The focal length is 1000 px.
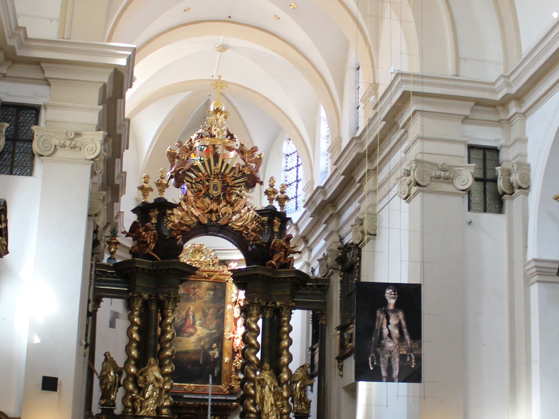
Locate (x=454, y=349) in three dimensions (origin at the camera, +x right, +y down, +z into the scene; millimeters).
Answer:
(2840, 2286, 16089)

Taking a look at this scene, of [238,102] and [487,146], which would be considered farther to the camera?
[238,102]

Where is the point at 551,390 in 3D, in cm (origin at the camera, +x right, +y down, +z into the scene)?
(428, 285, 1553)

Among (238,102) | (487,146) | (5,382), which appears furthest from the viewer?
(238,102)

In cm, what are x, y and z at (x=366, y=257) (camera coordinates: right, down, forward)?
(173, 96, 1976)

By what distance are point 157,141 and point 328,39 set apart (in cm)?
848

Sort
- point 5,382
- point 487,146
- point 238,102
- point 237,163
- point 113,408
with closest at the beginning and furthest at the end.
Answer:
point 5,382 → point 487,146 → point 113,408 → point 237,163 → point 238,102

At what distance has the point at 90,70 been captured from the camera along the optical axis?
16427 millimetres

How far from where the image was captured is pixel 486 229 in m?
17.0

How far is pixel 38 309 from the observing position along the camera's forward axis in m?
15.0

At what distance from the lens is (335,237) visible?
2362cm

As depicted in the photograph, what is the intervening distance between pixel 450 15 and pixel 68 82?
6776 mm

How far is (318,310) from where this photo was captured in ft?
74.0

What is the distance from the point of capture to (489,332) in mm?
16466

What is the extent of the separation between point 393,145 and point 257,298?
5.03 m

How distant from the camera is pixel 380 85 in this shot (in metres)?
20.1

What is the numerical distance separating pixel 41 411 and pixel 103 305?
13.1 metres

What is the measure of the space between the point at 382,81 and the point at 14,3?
25.0ft

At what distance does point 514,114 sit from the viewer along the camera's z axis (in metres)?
17.3

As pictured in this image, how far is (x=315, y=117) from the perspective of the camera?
27263 mm

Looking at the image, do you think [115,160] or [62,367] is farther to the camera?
[115,160]

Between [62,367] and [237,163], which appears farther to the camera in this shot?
[237,163]

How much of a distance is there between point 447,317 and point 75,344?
5.94m
